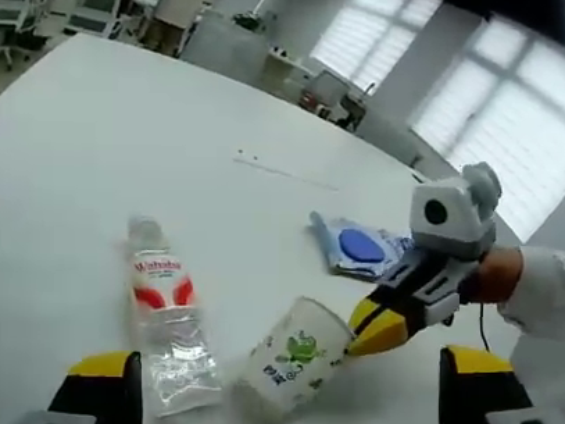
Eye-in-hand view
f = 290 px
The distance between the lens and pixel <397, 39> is 303 centimetres.
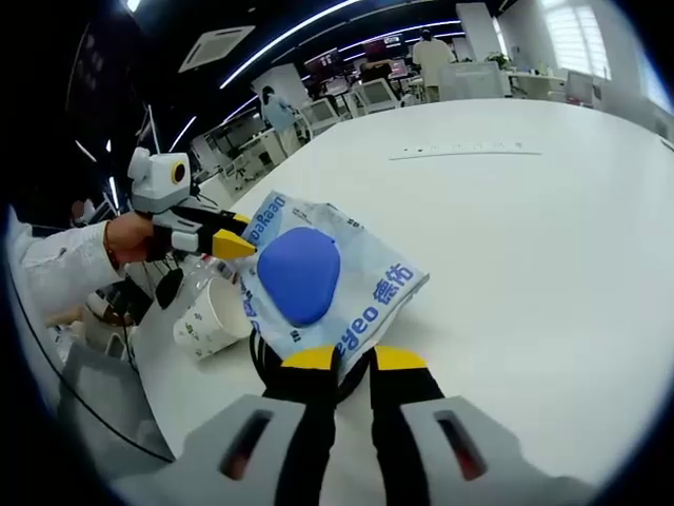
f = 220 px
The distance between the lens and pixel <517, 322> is 12 centimetres.
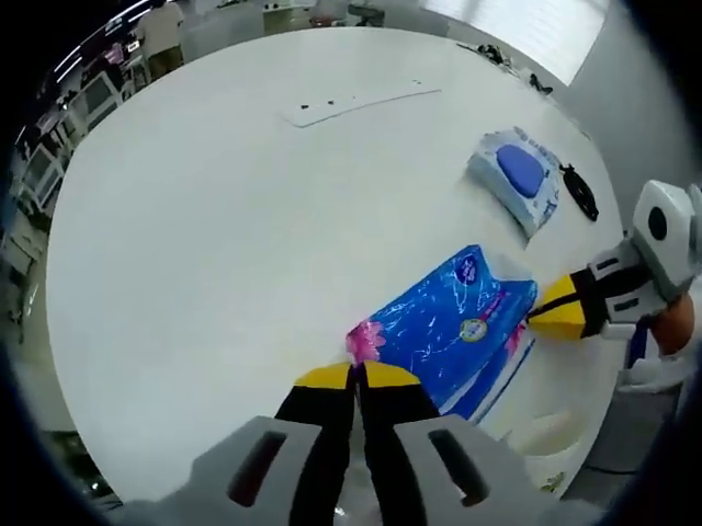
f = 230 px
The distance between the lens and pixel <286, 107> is 23 centimetres.
